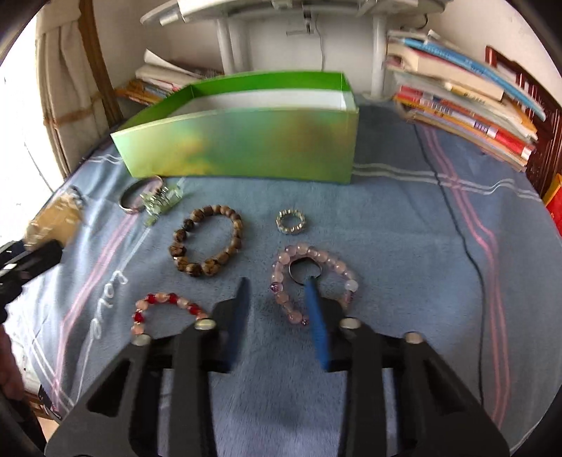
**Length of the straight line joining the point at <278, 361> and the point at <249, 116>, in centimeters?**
Just about 17.3 cm.

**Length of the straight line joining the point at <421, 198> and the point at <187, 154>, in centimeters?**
Just about 23.6 cm.

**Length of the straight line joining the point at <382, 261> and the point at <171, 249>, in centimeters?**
Just about 15.7 cm.

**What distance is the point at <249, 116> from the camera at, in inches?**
The point at <249, 116> sits about 6.2 in away.

